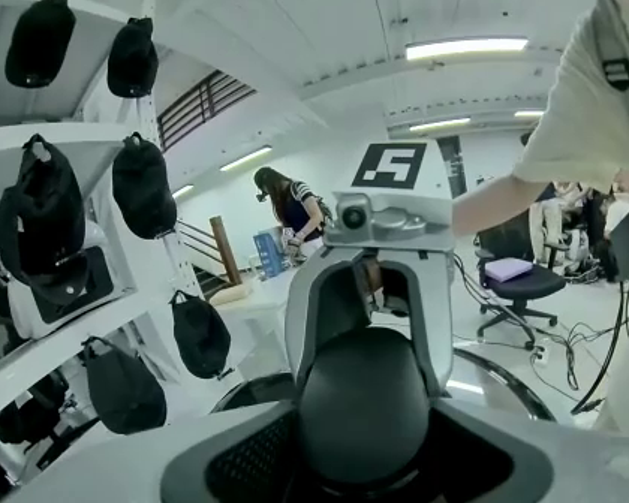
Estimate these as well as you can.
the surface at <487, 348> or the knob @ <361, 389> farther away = surface at <487, 348>
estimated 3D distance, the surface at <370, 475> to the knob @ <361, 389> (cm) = 3.8
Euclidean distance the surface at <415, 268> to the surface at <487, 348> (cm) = 167.4
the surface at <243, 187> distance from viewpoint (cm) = 470.1
